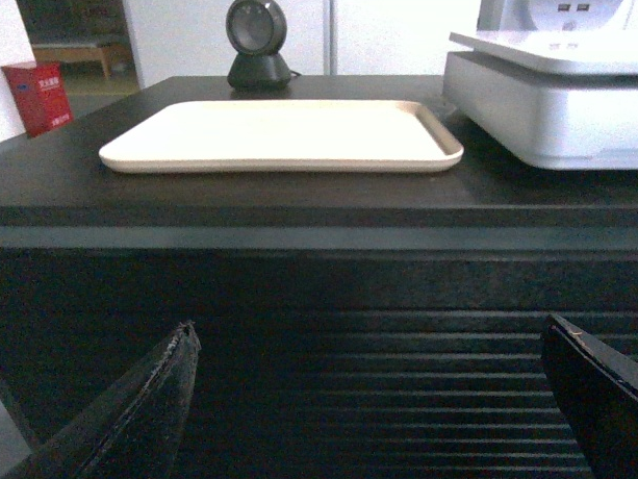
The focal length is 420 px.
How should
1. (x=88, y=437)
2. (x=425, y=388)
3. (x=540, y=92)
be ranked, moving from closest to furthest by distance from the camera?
(x=88, y=437) < (x=540, y=92) < (x=425, y=388)

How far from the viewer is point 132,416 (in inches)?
2.87

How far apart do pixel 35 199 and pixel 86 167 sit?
0.225 ft

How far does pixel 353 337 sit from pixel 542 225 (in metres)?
0.162

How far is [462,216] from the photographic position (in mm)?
285

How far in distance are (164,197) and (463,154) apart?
25.7cm

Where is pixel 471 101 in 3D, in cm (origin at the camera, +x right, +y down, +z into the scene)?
(15.4, -13.9, 41.8)

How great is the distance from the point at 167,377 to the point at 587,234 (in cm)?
30.2

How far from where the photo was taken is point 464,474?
413 mm

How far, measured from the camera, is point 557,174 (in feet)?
1.074

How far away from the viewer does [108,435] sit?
0.222ft

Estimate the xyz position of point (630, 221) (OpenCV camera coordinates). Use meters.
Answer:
(0.216, -0.013, 0.283)

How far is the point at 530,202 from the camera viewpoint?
28.7 cm

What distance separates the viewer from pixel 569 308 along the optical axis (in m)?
0.312

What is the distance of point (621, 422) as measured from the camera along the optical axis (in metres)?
0.073

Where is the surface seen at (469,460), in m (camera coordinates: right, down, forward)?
(0.150, 0.220, 0.405)

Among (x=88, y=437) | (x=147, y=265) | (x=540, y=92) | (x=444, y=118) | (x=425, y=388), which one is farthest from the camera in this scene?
(x=444, y=118)

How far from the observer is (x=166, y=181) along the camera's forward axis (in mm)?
336

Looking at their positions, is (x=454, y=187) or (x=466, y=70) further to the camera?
(x=466, y=70)

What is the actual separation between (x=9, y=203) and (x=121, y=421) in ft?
1.008

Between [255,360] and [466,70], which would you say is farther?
[466,70]

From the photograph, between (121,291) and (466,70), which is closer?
(121,291)

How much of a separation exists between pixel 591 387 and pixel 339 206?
0.219m
